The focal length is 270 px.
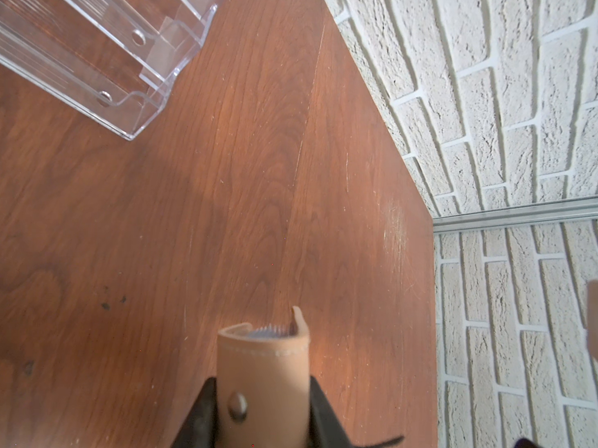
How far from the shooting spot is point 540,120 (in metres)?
0.514

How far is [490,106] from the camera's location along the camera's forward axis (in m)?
0.501

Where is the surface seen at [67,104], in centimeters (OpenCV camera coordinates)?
(-11.1, -5.4, 11.9)

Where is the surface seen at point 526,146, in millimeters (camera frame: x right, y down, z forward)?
(405, -130, 563)

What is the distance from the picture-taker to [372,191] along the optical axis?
1.484 ft

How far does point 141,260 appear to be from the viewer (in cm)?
13.9

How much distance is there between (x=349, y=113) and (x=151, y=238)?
33.6 cm

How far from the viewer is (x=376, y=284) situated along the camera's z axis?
426mm

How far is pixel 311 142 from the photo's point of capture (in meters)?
0.306

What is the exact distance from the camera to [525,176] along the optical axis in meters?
0.625

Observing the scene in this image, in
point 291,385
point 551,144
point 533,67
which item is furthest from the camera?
point 551,144

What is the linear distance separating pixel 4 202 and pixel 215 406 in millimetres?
113

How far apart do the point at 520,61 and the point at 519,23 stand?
5.5 cm

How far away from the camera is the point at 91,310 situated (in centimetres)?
11.7

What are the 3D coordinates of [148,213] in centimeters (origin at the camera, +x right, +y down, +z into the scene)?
(-8.6, -0.6, 14.6)

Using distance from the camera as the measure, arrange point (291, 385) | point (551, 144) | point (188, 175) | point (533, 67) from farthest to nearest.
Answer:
point (551, 144) > point (533, 67) > point (188, 175) > point (291, 385)

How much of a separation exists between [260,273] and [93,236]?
0.400 ft

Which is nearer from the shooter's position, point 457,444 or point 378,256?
point 378,256

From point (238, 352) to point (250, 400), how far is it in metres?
0.011

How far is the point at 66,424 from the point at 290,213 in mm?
201

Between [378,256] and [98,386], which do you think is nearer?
[98,386]

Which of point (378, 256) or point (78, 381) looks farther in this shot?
point (378, 256)

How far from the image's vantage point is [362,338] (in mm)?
366
